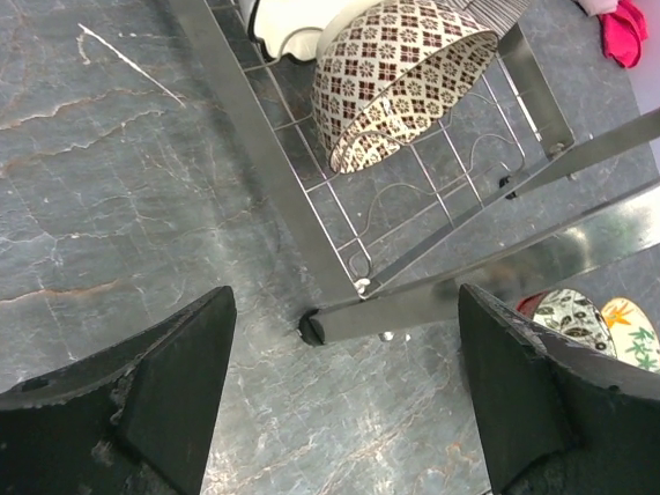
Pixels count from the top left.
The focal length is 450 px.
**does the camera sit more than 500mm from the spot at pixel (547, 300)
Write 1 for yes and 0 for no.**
0

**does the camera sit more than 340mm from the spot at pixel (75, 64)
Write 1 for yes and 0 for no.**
0

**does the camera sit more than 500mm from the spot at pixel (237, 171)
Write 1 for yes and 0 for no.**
0

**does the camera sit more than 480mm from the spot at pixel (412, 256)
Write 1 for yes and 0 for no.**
0

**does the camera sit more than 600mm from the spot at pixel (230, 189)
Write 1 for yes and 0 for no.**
0

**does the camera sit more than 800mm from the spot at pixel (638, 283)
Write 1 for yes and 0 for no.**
0

